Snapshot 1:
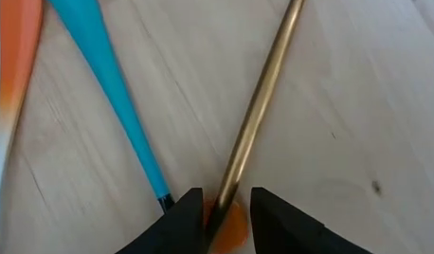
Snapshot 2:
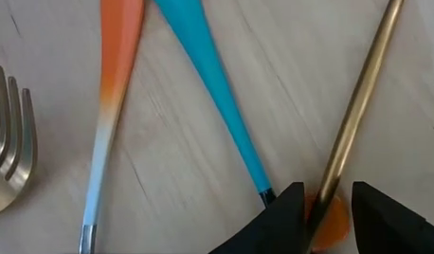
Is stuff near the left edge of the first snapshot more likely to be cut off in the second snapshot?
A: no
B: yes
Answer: A
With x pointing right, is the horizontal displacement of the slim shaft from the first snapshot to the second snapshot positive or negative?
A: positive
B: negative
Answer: A
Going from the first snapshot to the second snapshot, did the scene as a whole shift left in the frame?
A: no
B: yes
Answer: A
